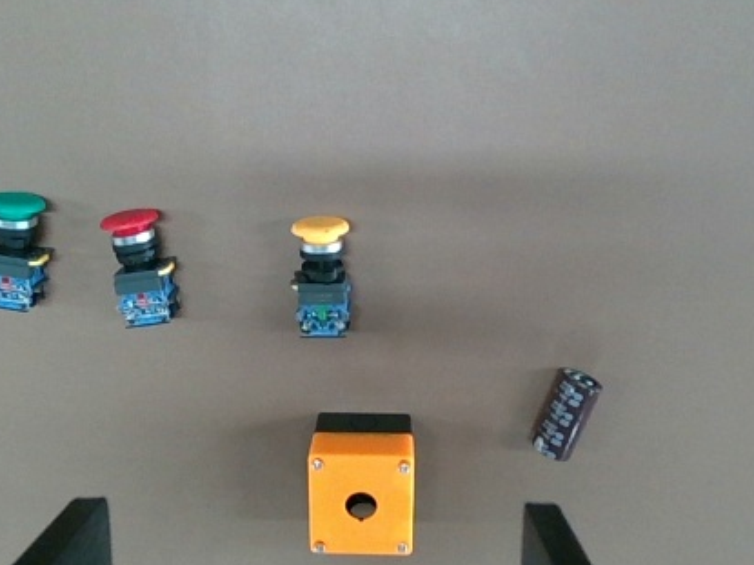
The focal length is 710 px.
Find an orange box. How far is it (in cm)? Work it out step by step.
Position in the image: (362, 471)
Endpoints: (359, 552), (362, 414)
Apparent size = √((362 − 359)² + (552 − 414)²) = 138 px
Real size ≈ 9.6 cm
Depth = focal length × real size / apparent size = 710 × 9.6 / 138 = 49.4 cm
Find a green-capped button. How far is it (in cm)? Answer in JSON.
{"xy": [8, 206], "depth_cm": 46.9}
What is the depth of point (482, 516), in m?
0.55
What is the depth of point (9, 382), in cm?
53.4
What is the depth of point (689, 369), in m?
0.52
